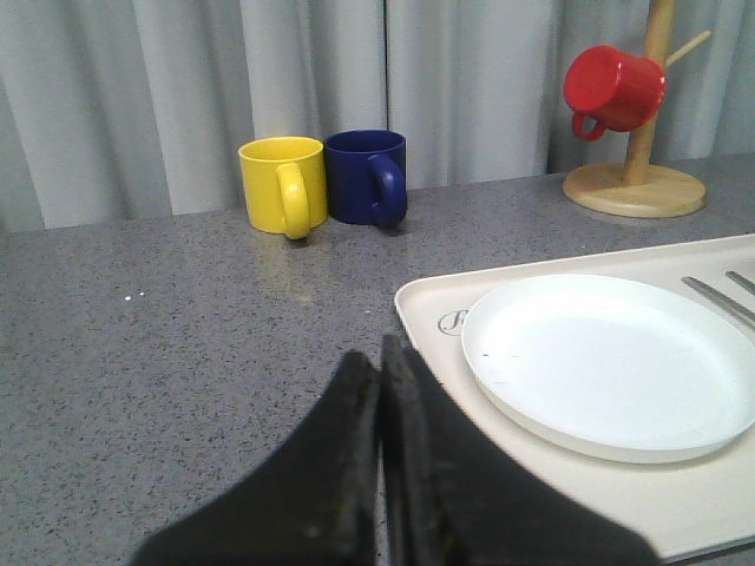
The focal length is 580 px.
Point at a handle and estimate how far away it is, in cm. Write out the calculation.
Position in the image: (295, 201)
Edge pixels: (289, 163), (298, 239)
Span in the image = sqrt((298 - 289)^2 + (239 - 163)^2) = 77 px
True span: about 7.5 cm
Depth = focal length * true span / span in the image = 580 * 7.5 / 77 = 56.5 cm
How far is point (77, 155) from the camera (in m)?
0.628
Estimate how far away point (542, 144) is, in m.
0.718
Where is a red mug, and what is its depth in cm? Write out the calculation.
Position in the image: (615, 87)
Edge pixels: (604, 45), (626, 131)
Span in the image = sqrt((626 - 604)^2 + (131 - 45)^2) = 89 px
True span: about 8.8 cm
Depth = focal length * true span / span in the image = 580 * 8.8 / 89 = 57.3 cm
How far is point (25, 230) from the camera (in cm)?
66.6
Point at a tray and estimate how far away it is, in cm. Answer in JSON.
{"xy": [693, 507], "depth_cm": 29.1}
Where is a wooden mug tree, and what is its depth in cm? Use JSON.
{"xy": [638, 189], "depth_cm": 64.7}
